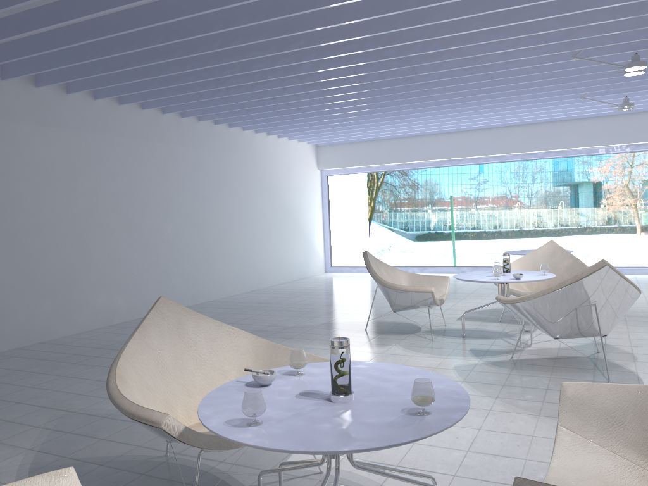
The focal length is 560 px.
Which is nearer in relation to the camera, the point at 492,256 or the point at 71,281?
the point at 71,281

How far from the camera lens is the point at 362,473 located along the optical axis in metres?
2.37

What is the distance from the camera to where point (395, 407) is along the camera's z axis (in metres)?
1.61

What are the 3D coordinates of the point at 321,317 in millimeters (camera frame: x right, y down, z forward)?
(-24, 811, 6118)

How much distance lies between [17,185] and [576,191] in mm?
9180

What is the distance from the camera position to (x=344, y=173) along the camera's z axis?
10.7 meters

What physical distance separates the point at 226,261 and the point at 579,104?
542 cm

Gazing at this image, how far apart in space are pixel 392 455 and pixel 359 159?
325 inches

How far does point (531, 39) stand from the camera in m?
4.73

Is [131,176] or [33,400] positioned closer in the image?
[33,400]

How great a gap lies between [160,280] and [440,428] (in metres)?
5.93

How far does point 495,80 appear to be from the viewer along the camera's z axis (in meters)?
6.21

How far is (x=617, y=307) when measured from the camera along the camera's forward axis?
3.64 m

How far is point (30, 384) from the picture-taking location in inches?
156

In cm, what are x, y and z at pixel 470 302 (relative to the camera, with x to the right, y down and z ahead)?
(175, 71, 672)

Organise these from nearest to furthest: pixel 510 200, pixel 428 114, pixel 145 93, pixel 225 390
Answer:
pixel 225 390
pixel 145 93
pixel 428 114
pixel 510 200

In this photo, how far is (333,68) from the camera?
17.0ft

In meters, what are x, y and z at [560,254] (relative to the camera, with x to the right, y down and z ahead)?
(2.38, 0.11, 5.64)

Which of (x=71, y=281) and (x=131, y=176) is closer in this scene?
(x=71, y=281)

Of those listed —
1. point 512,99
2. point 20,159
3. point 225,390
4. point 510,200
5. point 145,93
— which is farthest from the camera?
point 510,200

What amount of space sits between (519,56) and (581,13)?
0.89 meters

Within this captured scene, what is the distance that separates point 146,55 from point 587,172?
8444 mm

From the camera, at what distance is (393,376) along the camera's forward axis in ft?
6.29
